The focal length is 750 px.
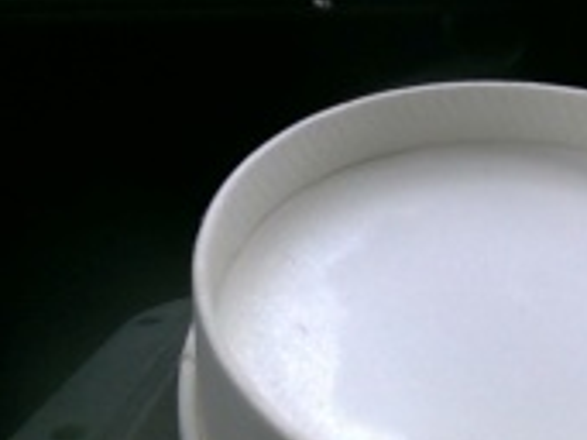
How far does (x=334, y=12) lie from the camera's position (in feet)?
3.96

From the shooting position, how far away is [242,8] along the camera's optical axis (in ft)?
3.78

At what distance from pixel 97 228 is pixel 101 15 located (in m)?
0.29

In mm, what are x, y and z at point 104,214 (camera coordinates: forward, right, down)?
(1130, -263, -4)

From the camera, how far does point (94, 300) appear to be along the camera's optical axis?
114.9 centimetres

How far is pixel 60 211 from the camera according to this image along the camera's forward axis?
3.623 ft

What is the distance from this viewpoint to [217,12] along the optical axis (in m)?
1.14

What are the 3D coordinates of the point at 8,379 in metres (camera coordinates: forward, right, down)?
(1.122, -0.400, 0.231)

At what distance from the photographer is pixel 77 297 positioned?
1.14 metres

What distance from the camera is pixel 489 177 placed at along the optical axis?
0.316 ft

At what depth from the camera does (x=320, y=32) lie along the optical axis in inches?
47.76

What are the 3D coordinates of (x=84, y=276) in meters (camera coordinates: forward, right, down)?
(1.136, -0.296, 0.085)

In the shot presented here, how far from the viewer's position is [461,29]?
130.1 centimetres
